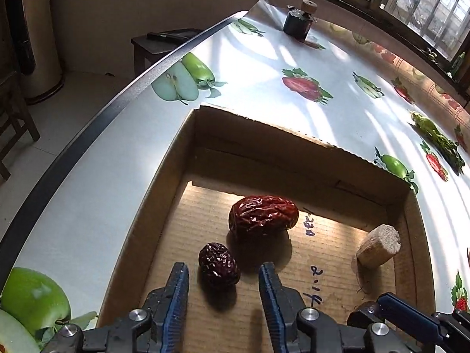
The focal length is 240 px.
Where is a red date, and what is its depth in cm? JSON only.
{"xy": [256, 215], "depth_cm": 13.3}
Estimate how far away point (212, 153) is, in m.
0.179
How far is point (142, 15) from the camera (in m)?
0.957
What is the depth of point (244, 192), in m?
0.169
